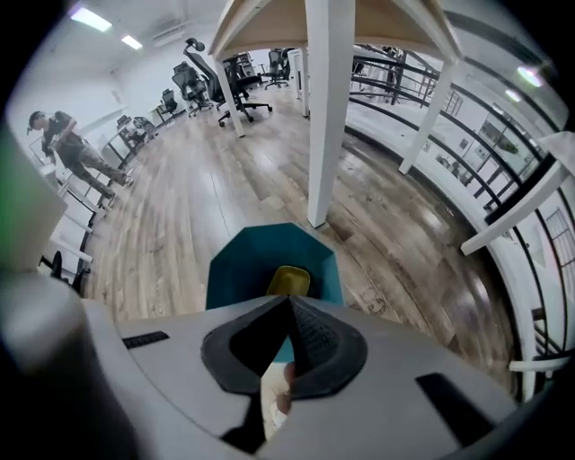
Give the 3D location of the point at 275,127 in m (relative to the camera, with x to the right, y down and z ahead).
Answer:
(-0.139, -0.956, 1.100)

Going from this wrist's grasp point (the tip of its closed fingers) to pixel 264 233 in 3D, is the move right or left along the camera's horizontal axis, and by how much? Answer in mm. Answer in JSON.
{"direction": "left", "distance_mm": 44}

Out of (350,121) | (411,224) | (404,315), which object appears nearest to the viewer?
(404,315)

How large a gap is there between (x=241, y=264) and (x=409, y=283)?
598 millimetres

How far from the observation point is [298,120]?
1140 millimetres

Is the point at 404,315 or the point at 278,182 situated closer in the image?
the point at 404,315

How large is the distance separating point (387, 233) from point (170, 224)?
3.828 ft

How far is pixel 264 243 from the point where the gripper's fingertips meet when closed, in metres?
0.197

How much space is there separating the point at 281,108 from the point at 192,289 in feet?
6.855

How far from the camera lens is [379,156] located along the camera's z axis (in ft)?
2.548

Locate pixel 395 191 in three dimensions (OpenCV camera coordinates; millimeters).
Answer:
(579, -202, 620)

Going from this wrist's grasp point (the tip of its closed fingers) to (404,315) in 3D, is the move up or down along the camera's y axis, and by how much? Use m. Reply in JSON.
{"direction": "down", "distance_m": 0.264}

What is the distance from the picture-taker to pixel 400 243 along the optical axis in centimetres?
48.5

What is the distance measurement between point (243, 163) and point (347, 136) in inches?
33.32

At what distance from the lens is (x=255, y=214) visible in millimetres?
628

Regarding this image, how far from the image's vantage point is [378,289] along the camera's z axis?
1.363 ft

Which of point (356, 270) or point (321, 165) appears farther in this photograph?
point (356, 270)

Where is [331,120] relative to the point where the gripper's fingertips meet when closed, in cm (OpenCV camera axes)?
(8.1, -24.9, 9.7)

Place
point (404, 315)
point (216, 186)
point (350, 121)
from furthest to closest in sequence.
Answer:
point (350, 121) → point (216, 186) → point (404, 315)

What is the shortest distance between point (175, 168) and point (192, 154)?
0.221 metres

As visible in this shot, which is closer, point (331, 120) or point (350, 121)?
point (331, 120)

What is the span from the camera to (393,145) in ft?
2.296

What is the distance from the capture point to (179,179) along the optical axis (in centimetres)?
89.2

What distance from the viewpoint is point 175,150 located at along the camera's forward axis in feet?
4.156

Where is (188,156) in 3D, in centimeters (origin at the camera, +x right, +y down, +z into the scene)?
(-101.6, -71.7, 107.2)

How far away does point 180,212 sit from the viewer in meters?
0.704

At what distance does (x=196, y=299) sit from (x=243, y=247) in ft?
1.407
